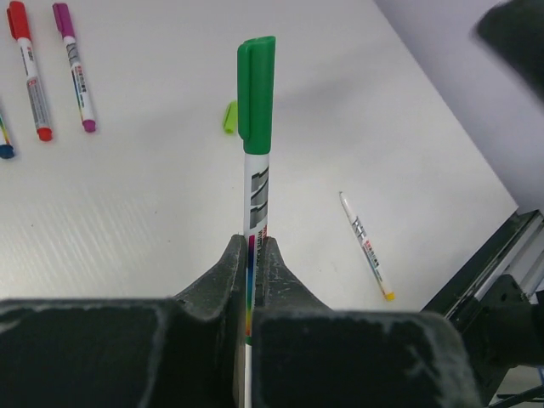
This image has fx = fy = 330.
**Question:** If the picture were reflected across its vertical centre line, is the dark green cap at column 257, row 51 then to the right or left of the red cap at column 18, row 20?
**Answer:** left

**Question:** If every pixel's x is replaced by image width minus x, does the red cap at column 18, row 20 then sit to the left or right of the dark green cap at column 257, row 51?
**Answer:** right

